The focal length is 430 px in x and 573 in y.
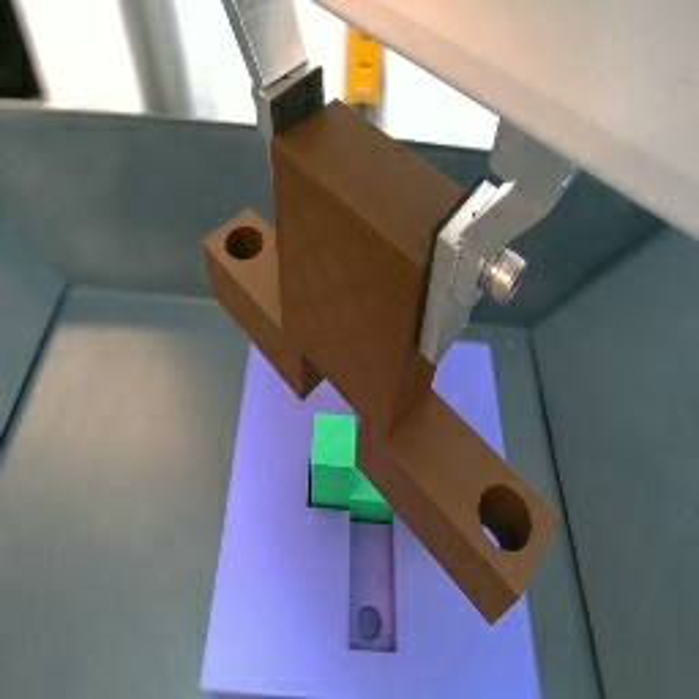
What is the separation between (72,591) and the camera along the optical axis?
34.7 cm

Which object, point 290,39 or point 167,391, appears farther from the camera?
point 167,391

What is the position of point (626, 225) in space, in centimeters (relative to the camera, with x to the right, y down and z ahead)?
(28.5, -9.3, 42.2)

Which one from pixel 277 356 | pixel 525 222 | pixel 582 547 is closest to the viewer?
pixel 525 222

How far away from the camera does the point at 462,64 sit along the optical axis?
7.5 centimetres

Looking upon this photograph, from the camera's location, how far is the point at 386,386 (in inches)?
5.83

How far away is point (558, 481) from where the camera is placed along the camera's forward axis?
1.370 ft

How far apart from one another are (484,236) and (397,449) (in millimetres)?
82

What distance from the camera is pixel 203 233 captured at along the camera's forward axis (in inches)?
17.45

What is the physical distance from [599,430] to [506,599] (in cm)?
31.2

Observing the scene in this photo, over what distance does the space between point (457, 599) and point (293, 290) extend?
0.781ft

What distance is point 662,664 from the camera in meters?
0.314

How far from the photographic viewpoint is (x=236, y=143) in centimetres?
39.6

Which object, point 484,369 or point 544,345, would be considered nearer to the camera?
point 484,369

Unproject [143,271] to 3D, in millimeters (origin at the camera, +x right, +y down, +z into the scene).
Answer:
(-220, -64, 470)

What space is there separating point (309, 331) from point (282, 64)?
0.072 meters

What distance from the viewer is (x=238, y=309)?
8.47 inches

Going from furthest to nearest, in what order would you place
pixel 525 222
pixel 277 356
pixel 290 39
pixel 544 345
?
pixel 544 345, pixel 277 356, pixel 290 39, pixel 525 222

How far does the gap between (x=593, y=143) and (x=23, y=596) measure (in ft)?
1.456

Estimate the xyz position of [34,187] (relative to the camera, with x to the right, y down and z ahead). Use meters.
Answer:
(-0.305, -0.121, 0.418)

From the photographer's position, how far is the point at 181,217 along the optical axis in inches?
17.07

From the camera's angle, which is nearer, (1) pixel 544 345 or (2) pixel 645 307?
(2) pixel 645 307

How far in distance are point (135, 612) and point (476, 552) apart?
0.309 meters
